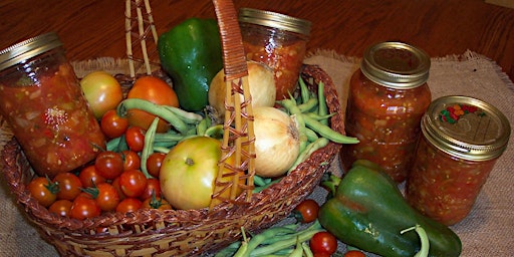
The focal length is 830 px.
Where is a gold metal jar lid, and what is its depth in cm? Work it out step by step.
Location: (466, 127)
Edge pixels: (424, 115), (508, 140)
Size in the image = sqrt((508 - 424)^2 + (140 - 115)^2) = 88 px
Physical size: about 8.9 cm
Depth = focal length * physical size / size in the image = 830 * 8.9 / 88 = 83.9 cm
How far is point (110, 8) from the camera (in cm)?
119.3
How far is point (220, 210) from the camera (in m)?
0.755
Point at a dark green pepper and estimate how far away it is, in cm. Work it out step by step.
Location: (192, 59)
Edge pixels: (191, 110), (192, 18)
Size in the image = sqrt((192 - 191)^2 + (110 - 18)^2) = 92 px
Physical size: about 10.1 cm
Depth = focal length * physical size / size in the image = 830 * 10.1 / 92 = 91.1 cm
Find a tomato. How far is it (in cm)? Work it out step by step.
Location: (191, 173)
Edge pixels: (177, 208), (206, 137)
Size in the image = sqrt((206 - 177)^2 + (208 - 137)^2) = 77 px
Physical size: about 7.2 cm
Depth = focal length * physical size / size in the image = 830 * 7.2 / 77 = 77.6 cm
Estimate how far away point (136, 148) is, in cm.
84.4
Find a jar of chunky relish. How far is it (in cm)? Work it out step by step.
Location: (387, 106)
Edge pixels: (377, 164), (399, 42)
Size in the image = sqrt((399 - 377)^2 + (164 - 42)^2) = 124 px
Physical size: about 13.1 cm
Depth = focal length * physical size / size in the image = 830 * 13.1 / 124 = 87.7 cm
